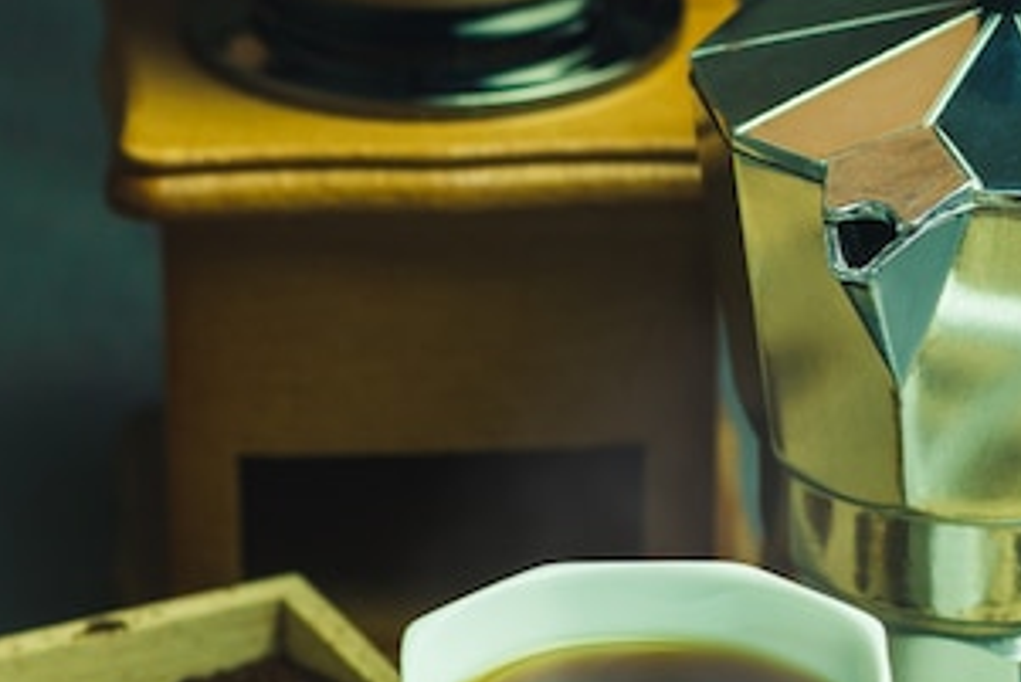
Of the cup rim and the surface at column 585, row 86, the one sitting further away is the surface at column 585, row 86.
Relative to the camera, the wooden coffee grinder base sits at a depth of 0.87 metres.
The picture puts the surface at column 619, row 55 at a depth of 0.87 metres.
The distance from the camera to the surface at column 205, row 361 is 0.87 metres.
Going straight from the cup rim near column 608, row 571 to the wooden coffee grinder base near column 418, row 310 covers 0.16 metres.
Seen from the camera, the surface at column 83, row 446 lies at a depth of 0.97 metres.
